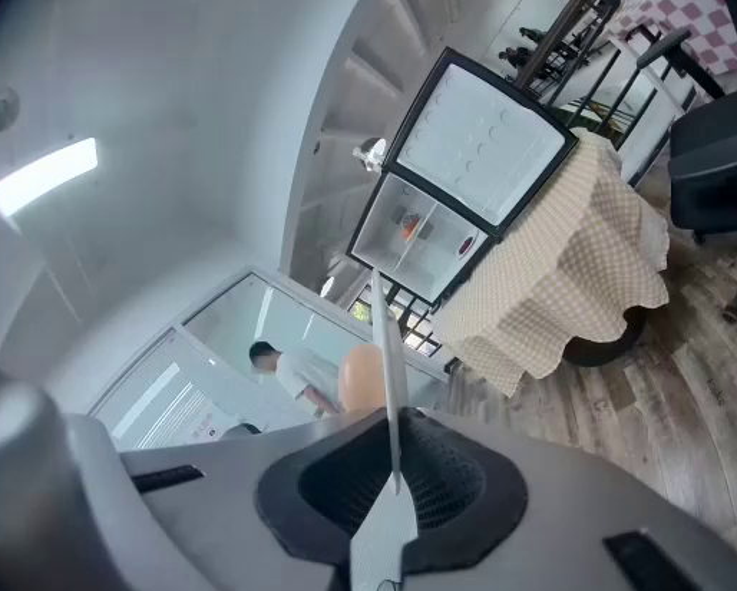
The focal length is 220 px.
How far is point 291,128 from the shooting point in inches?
58.66

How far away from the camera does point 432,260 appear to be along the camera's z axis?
1047 mm

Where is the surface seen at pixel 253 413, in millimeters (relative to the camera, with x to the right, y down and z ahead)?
(-849, 828, 1362)

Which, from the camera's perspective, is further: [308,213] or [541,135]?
[308,213]

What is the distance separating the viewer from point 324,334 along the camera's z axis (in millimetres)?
2097

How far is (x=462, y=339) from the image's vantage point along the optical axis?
0.61 metres

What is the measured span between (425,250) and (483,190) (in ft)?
1.56

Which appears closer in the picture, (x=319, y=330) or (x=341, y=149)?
(x=319, y=330)

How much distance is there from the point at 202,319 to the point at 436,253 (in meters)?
2.06

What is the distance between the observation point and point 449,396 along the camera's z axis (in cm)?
184.0

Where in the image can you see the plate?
[386,360]

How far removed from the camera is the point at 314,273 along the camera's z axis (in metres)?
4.85

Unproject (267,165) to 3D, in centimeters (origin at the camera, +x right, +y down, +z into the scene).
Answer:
(-93.5, -117.1, 176.5)

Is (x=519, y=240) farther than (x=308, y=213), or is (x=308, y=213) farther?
(x=308, y=213)

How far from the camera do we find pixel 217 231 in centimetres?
239.3

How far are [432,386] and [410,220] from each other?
177.5 centimetres

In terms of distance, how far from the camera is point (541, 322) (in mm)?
435

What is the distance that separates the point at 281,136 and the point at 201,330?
1.78 m
